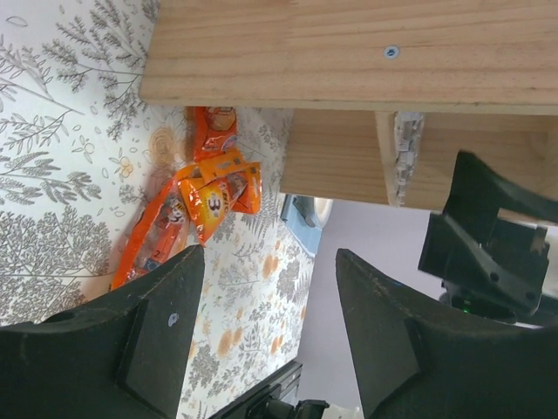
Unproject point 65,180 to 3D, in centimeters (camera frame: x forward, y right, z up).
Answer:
(24.6, -15.0, 2.4)

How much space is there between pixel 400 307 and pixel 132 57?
297mm

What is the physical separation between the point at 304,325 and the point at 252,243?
542mm

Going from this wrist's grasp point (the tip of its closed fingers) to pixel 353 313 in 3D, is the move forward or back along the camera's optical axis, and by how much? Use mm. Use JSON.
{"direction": "back", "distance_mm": 33}

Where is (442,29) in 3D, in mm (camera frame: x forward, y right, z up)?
(219, 110, 119)

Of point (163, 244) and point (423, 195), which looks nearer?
point (163, 244)

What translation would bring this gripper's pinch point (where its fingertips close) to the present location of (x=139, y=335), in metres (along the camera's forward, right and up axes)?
(-0.070, -0.030, -0.011)

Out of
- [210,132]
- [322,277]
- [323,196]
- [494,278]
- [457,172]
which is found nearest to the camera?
[494,278]

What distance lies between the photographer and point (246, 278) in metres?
0.57

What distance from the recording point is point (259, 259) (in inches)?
23.86

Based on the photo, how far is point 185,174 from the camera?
336mm

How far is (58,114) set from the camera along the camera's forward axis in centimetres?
23.5

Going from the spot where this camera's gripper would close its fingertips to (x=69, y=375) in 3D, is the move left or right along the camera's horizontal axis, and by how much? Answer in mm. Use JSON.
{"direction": "left", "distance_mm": 32}

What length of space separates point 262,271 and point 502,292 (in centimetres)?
40.6

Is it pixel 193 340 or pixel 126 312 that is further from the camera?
pixel 193 340

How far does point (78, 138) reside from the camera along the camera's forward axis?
0.825 feet

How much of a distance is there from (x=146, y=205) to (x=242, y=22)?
183mm

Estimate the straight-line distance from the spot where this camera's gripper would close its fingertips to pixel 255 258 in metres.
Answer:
0.45

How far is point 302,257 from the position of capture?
860 mm

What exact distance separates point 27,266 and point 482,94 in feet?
1.03

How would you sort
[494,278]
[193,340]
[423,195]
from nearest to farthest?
[494,278]
[193,340]
[423,195]

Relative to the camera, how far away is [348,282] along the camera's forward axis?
12.6 centimetres

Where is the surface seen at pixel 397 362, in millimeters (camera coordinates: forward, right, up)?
(77, 28, -34)

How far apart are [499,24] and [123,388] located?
0.873 feet

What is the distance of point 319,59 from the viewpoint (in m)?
0.25

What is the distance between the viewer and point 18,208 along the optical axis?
219 millimetres

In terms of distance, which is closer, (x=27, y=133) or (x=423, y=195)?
(x=27, y=133)
